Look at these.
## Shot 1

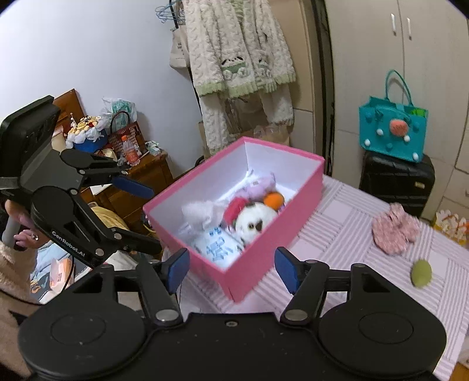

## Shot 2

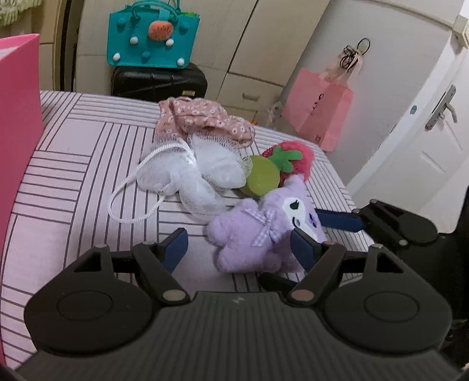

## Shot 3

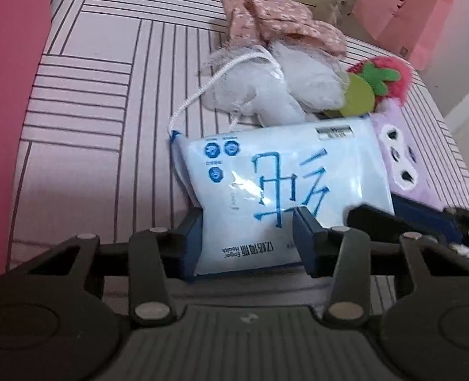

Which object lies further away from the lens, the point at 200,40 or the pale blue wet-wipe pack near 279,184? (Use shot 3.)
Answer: the point at 200,40
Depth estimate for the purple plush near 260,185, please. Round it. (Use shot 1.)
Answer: 43 cm
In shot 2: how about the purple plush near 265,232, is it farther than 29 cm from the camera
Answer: no
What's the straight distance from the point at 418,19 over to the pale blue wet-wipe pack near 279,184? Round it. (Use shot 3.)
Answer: 79 cm
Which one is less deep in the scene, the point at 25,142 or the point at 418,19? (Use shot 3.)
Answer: the point at 25,142
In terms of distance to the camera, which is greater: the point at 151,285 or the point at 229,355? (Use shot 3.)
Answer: the point at 151,285
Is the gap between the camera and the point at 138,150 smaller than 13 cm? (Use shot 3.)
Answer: no
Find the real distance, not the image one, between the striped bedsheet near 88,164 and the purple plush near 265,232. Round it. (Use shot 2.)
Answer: 17 cm
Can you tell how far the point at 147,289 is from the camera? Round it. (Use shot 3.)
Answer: 7 cm
